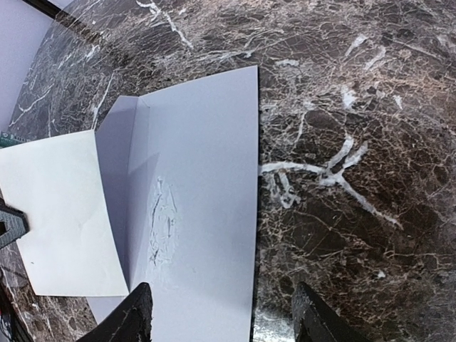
Mirror this picture across its horizontal midline: is the cream letter at (64, 214) now left or right of centre?
=> left
Suppose a light puff of air blows the grey envelope at (203, 178) slightly toward the camera's right. Do the grey envelope at (203, 178) and the cream letter at (64, 214) end up closer together or further apart?
=> further apart
